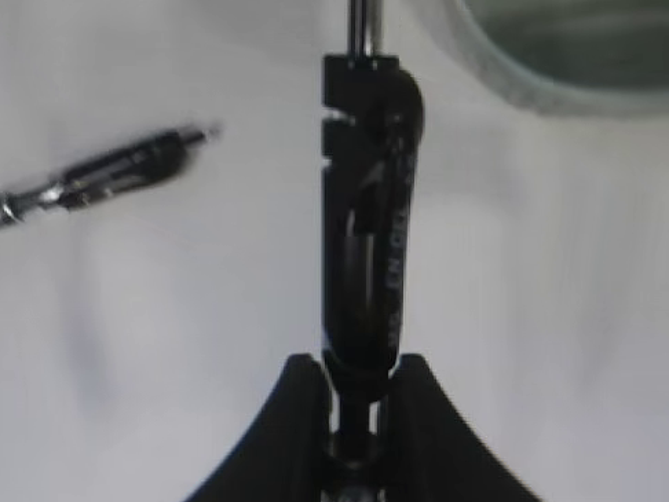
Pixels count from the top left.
The depth at the black pen near (362, 204) is 10 centimeters.
From the viewpoint of this photo, the spot at pixel (390, 252) is 10 centimeters away.
From the look of it, the spot at pixel (273, 153) is 24 centimeters from the camera.
The vector from the spot at pixel (560, 113) to the black pen near (362, 204) has a length of 15 centimeters.
The spot at pixel (307, 72) lies at roughly 24 centimeters from the camera.
Seen from the camera, the spot at pixel (566, 131) lies at a depth of 23 centimeters.
Seen from the camera, the spot at pixel (560, 113) lies at a depth of 23 centimeters.
The depth at the spot at pixel (475, 378) is 24 centimeters.
